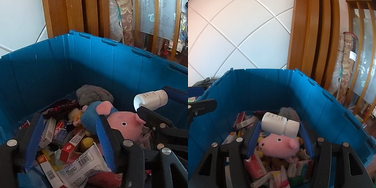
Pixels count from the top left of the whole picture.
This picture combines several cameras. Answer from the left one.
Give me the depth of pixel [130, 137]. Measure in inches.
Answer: 10.8 inches, roughly.
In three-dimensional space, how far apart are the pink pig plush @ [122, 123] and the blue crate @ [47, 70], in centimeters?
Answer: I get 38.4 centimeters.
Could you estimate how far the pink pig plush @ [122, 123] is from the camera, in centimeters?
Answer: That's 28.9 centimeters.
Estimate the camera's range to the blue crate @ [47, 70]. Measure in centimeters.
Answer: Looks like 52.8 centimeters.
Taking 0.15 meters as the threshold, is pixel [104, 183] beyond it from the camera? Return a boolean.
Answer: True
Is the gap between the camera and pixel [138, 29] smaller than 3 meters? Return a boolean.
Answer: True
